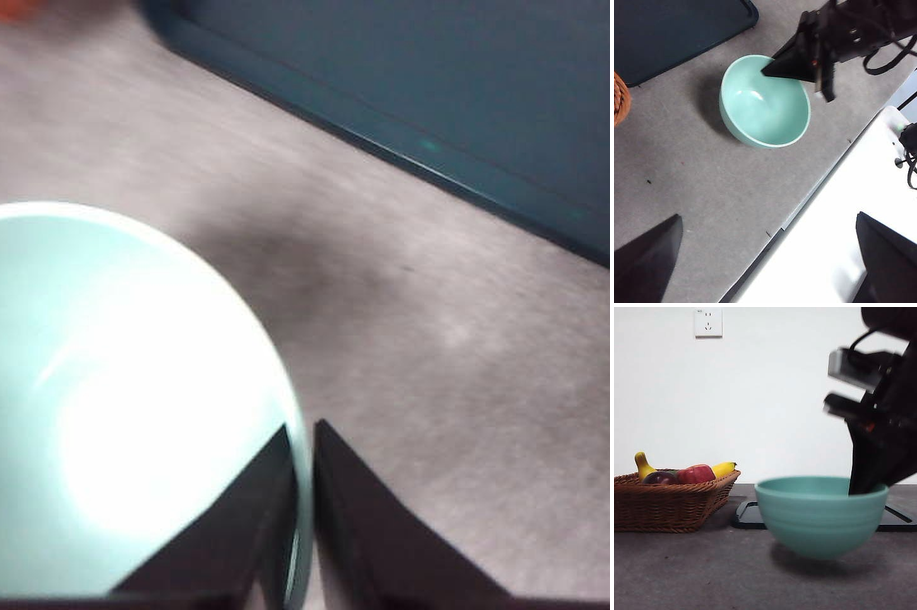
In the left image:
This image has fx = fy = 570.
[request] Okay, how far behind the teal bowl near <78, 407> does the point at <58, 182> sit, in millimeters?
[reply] 51
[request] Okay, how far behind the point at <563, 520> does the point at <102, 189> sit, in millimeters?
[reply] 45
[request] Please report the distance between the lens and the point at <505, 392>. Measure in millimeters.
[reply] 172
